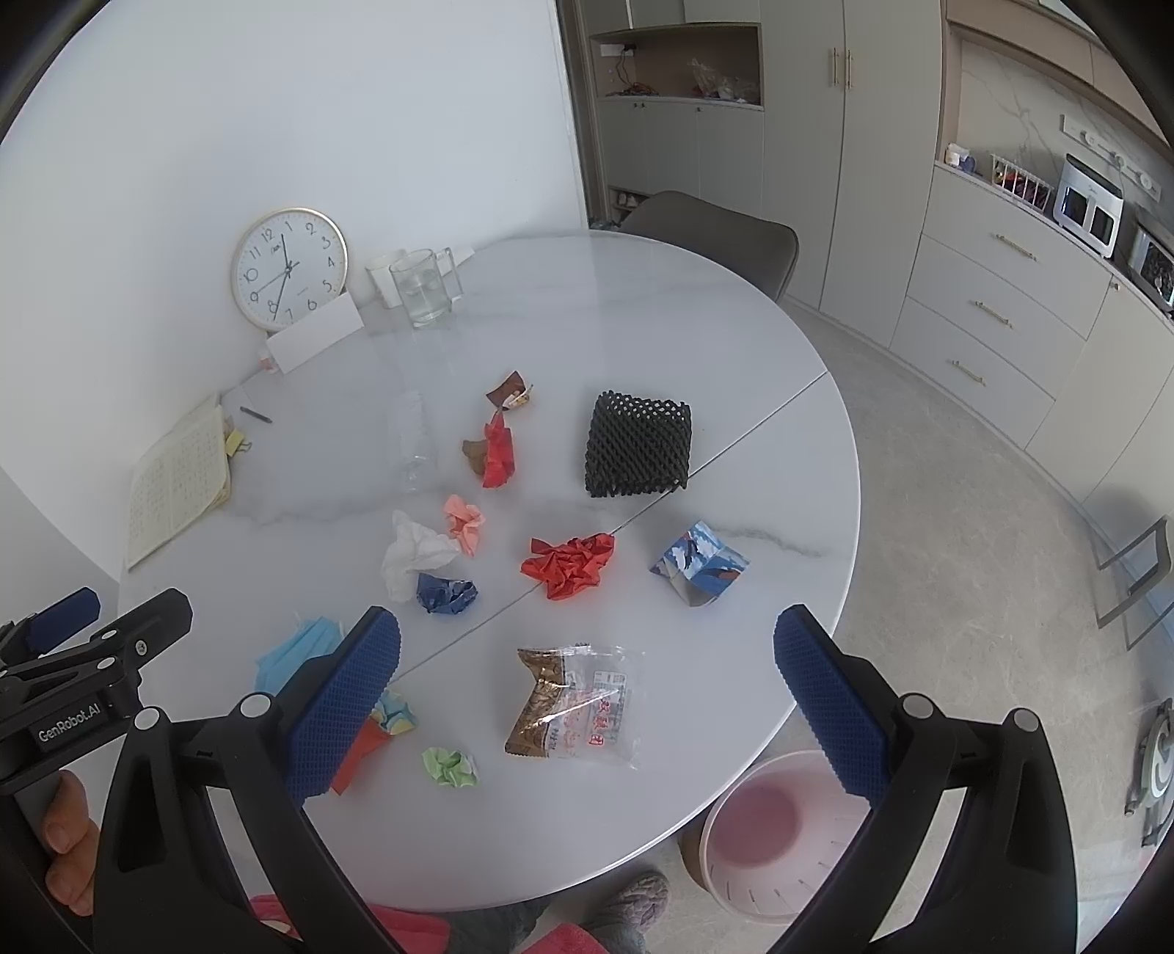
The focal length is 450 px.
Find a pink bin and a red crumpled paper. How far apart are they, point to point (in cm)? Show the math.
Pink bin: pixel (778, 830), depth: about 51.8 cm
Red crumpled paper: pixel (573, 562), depth: about 37.9 cm
Offset across the image: about 58.3 cm
Depth offset = 51.8 - 37.9 = 13.9 cm
Total distance = sqrt(offset across the image^2 + depth offset^2) = sqrt(58.3^2 + 13.9^2) = 59.9 cm
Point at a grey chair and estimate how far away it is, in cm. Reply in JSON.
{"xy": [720, 235], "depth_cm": 76.5}
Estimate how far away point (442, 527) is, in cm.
46.5
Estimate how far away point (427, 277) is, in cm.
68.1
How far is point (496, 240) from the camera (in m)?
0.97
